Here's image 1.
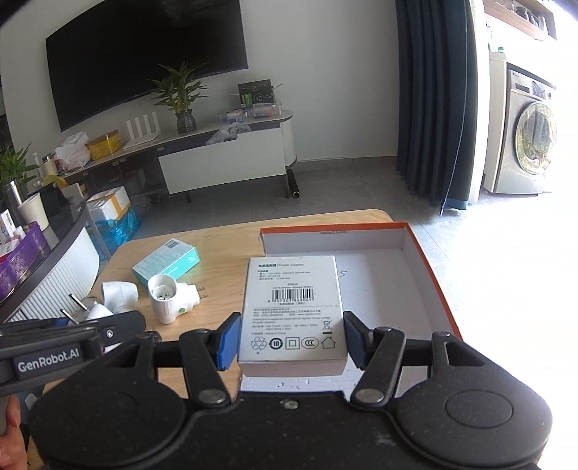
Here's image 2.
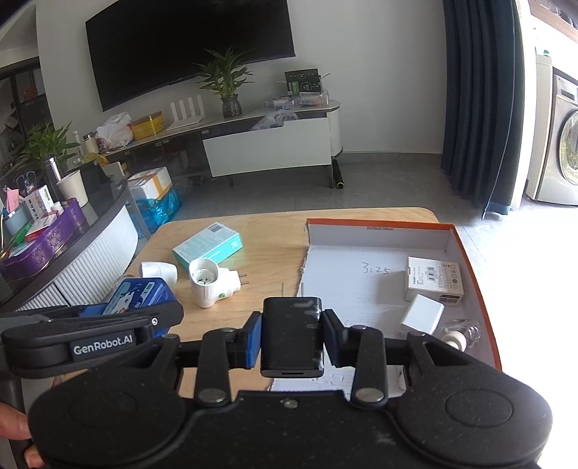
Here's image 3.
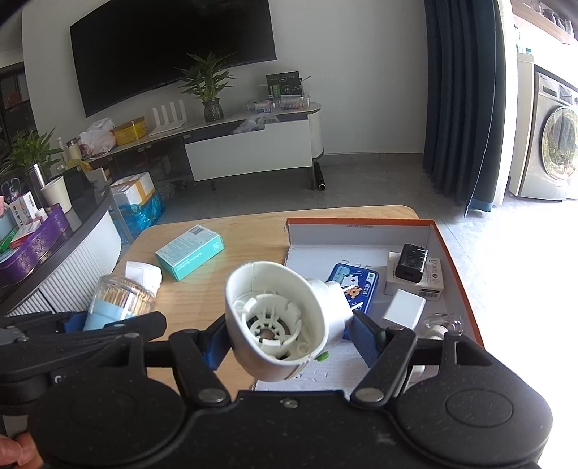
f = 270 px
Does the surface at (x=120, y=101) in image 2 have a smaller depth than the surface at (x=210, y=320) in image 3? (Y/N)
N.
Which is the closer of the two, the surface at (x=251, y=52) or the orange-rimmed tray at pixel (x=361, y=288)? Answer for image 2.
orange-rimmed tray at pixel (x=361, y=288)
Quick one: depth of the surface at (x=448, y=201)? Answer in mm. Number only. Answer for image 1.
1118
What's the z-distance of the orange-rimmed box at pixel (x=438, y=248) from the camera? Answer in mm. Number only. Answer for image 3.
337
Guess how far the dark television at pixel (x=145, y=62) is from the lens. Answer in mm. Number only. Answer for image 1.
1053
